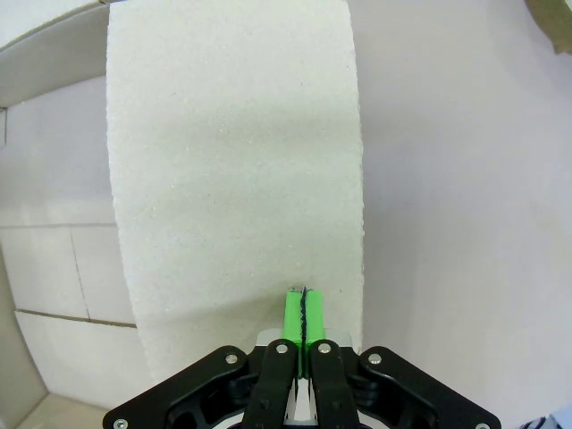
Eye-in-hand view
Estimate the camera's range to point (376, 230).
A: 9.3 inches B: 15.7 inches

A

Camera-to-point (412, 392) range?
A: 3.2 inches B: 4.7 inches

A

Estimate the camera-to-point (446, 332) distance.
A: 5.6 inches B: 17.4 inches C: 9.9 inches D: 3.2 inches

C

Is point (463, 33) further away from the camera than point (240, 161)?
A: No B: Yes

B

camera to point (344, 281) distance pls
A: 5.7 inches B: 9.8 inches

A

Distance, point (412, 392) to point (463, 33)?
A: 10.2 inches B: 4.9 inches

A

